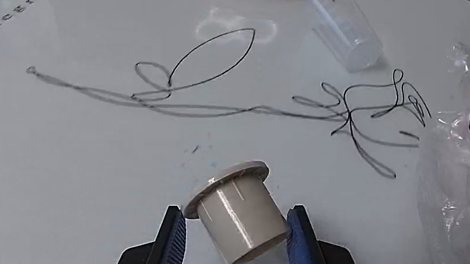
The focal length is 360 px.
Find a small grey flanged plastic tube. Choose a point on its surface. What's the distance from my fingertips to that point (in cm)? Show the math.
Where the fingertips would meet: at (237, 233), depth ~ 13.1 cm
Small grey flanged plastic tube: at (239, 224), depth ~ 10.3 cm
Forward = object depth - fingertip depth = 10.3 - 13.1 = -2.8 cm
Right of the fingertips ~ 0.1 cm
Down from the fingertips ~ -1.0 cm
Straight-line distance = sqrt(forward**2 + right**2 + down**2) = sqrt((-2.8)**2 + 0.1**2 + (-1.0)**2) = 3.0 cm
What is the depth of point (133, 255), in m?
0.090
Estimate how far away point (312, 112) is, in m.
0.216
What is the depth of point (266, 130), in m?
0.205
